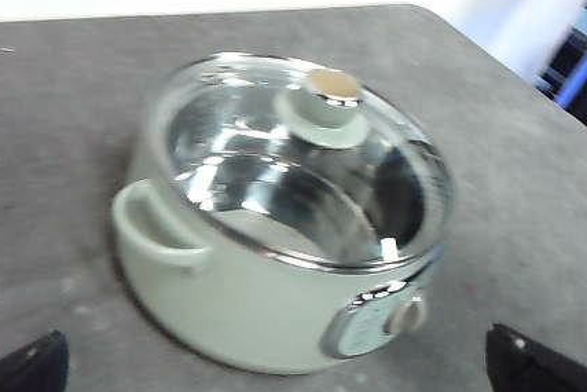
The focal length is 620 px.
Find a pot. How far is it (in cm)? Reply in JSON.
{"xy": [282, 208], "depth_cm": 57.4}
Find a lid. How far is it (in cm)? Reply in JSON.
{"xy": [330, 183], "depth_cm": 56.9}
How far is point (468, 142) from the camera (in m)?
0.816
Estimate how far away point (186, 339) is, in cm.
44.2
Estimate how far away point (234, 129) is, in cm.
51.9
